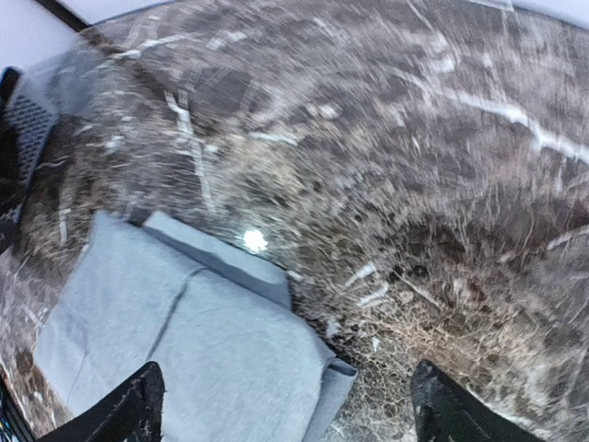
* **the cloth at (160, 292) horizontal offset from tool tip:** left: 0.094m
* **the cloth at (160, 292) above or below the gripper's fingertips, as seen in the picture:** above
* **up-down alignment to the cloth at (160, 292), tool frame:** down: 0.054m
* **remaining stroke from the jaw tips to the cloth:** 0.112m
